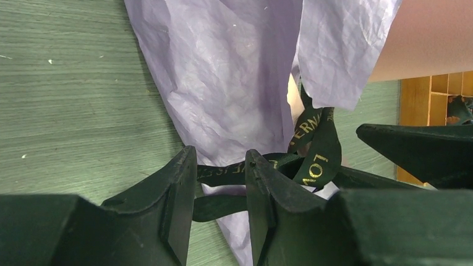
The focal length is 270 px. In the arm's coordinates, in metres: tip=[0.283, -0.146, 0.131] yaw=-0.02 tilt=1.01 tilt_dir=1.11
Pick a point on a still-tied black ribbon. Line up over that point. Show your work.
Still-tied black ribbon: at (311, 169)
Where the gripper would land: (149, 138)
Offset right in the image ≈ 0.072 m
Offset up in the image ≈ -0.017 m
Image right, in the arm's axes = (cos(yaw), sin(yaw)) = (cos(-0.02), sin(-0.02)) = (1.000, -0.020)
Image up, in the arm's axes = (-sin(yaw), cos(yaw)) = (0.020, 1.000)
Move = offset right × image right + offset up × image up = 0.072 × (1.000, -0.020) + (-0.017) × (0.020, 1.000) = (0.072, -0.018) m
New position = tip + move = (0.283, -0.146) + (0.072, -0.018) = (0.355, -0.164) m
Length of the move = √(0.072² + (-0.018)²) = 0.074 m
Already lined up (within 0.02 m)? 0.074 ≥ 0.02, so no
